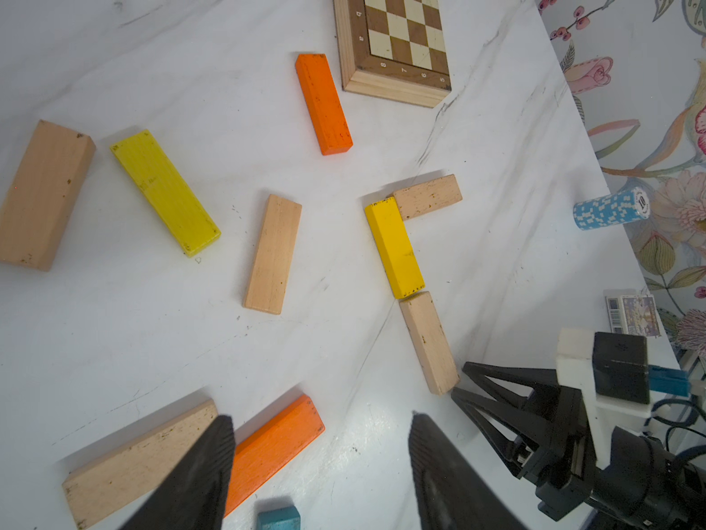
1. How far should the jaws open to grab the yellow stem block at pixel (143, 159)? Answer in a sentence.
The physical width of the yellow stem block at pixel (143, 159) comes out to 2.8 cm.
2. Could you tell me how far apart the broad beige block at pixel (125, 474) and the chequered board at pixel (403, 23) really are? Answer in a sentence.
The distance of the broad beige block at pixel (125, 474) from the chequered board at pixel (403, 23) is about 43.2 cm.
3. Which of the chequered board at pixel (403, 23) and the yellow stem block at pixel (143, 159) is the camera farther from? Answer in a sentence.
When the chequered board at pixel (403, 23) and the yellow stem block at pixel (143, 159) are compared by camera distance, the farther is the chequered board.
